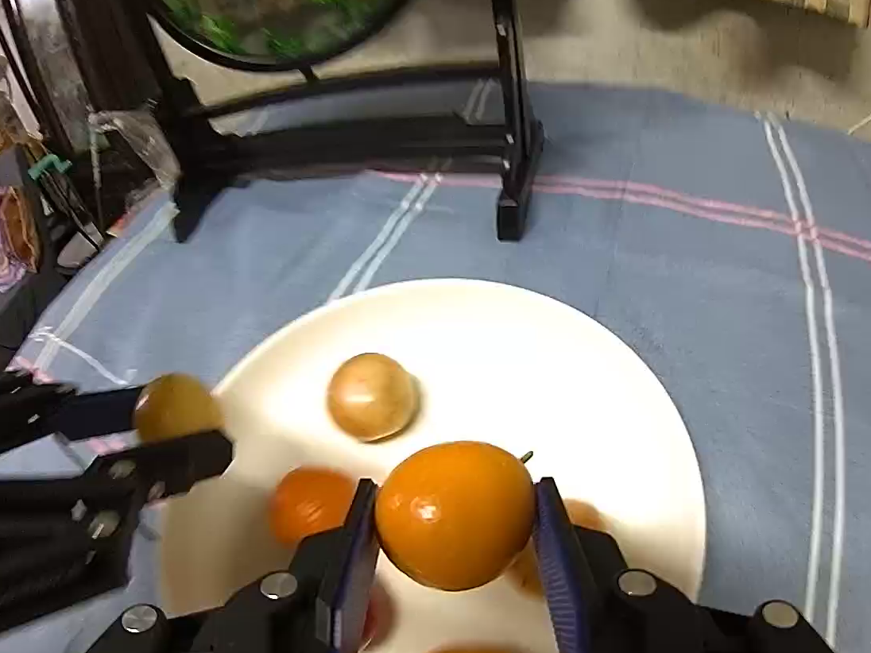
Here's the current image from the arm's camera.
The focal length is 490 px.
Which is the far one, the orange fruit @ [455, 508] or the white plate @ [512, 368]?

the white plate

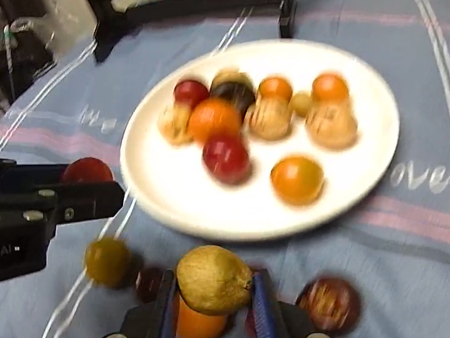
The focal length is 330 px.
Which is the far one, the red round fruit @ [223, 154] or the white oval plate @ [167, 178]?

the white oval plate

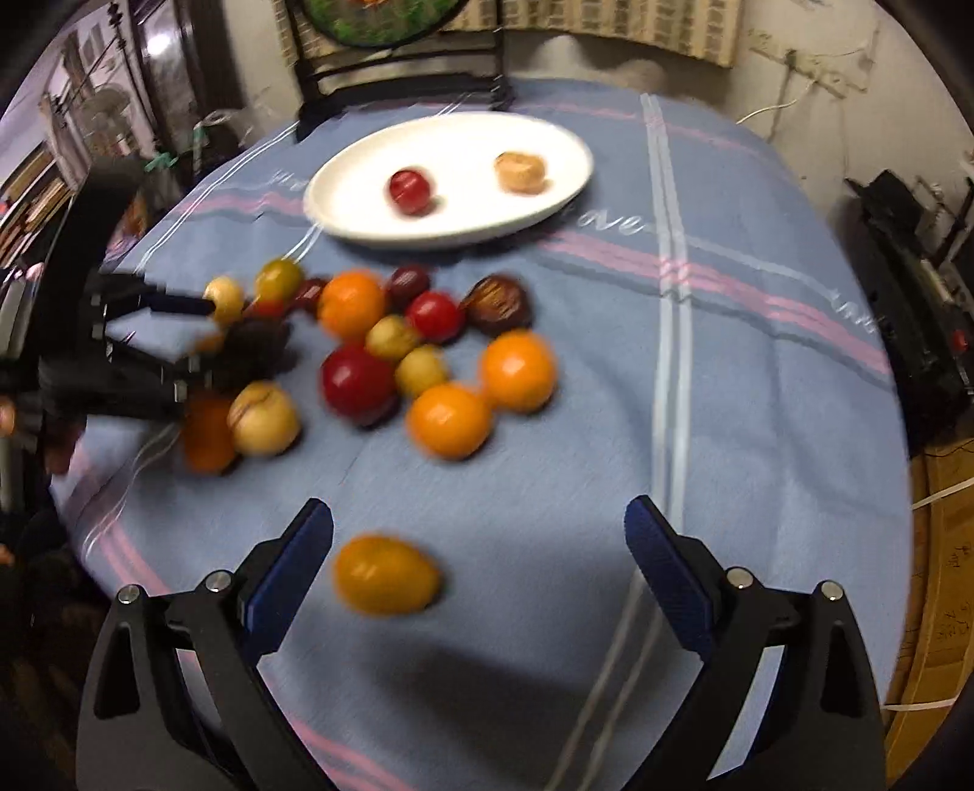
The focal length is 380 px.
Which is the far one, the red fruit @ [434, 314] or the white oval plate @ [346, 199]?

the white oval plate

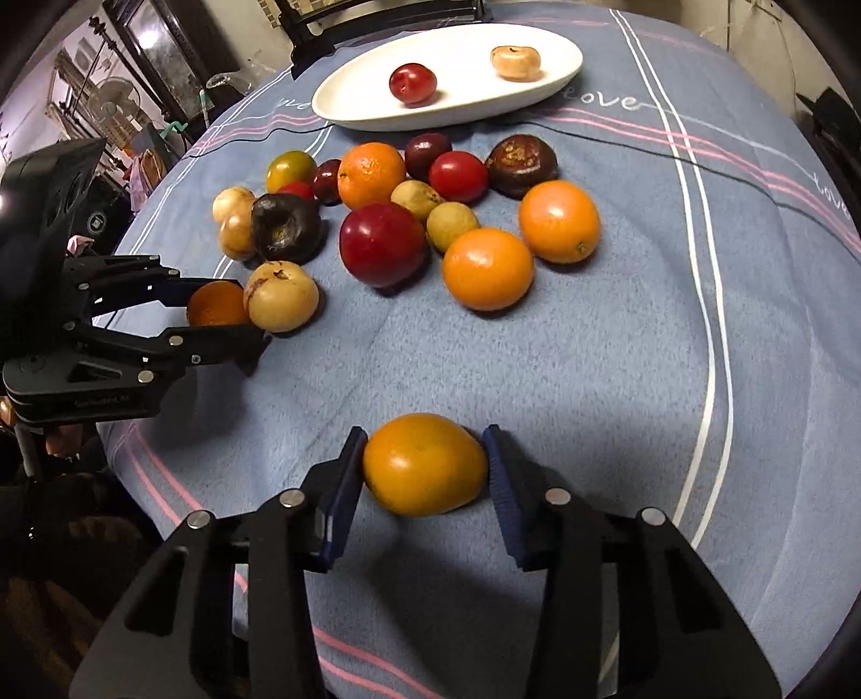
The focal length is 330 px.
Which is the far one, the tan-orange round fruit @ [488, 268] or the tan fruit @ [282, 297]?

the tan fruit

